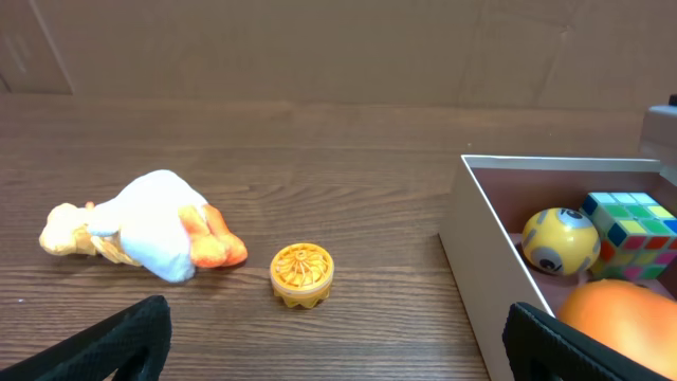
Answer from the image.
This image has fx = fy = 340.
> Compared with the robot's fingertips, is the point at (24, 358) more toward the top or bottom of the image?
bottom
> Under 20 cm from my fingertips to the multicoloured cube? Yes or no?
no
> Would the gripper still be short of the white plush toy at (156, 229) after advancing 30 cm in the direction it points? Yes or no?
no
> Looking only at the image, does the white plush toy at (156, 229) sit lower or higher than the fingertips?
higher
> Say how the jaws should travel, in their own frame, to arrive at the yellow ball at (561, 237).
right: 18.0 cm, down: 8.3 cm, forward: 16.2 cm
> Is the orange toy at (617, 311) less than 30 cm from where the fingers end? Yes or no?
yes
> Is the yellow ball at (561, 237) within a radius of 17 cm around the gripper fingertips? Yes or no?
no
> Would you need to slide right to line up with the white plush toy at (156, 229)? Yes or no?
no
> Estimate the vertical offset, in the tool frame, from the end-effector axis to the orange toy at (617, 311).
down: 6.2 cm
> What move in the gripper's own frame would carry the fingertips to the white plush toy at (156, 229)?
left: 13.6 cm, down: 6.4 cm, forward: 14.5 cm
